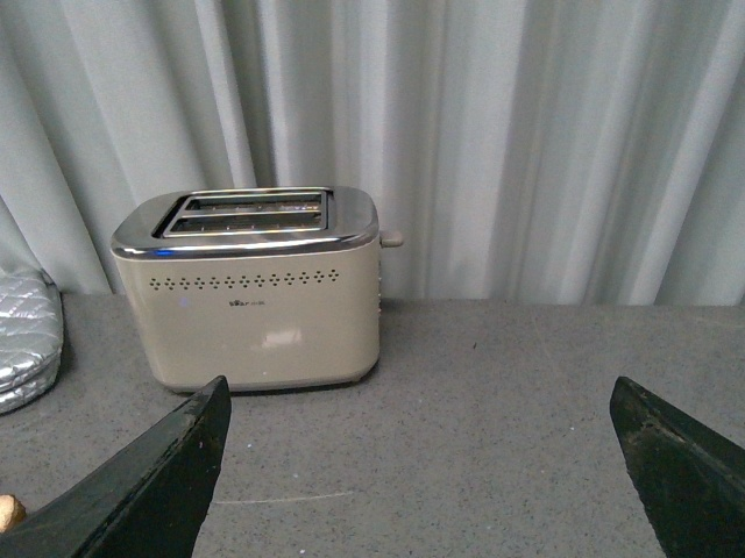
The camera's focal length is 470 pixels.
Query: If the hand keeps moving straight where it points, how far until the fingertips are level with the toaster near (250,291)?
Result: Approximately 29.0 centimeters.
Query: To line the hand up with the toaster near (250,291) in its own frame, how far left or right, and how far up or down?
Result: Left by 12.1 centimeters, down by 14.9 centimeters.
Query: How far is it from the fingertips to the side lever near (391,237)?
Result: Approximately 42.8 centimeters.
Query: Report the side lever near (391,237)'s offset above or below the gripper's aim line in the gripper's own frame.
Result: Down by 14.6 centimeters.
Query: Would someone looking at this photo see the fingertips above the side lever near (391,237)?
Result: No.
